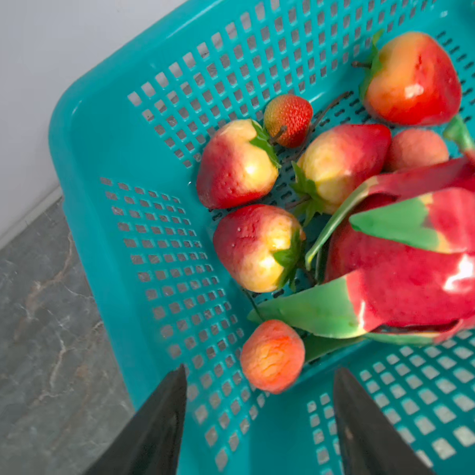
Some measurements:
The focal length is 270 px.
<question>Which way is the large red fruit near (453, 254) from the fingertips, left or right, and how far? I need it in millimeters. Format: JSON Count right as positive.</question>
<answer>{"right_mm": 87}</answer>
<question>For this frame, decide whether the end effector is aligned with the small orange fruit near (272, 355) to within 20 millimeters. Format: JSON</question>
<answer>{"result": false}</answer>
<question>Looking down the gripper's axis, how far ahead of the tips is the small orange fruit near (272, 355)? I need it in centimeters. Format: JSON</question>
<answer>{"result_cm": 5.1}</answer>
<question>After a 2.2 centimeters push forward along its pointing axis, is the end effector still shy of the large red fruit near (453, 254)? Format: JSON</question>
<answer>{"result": true}</answer>
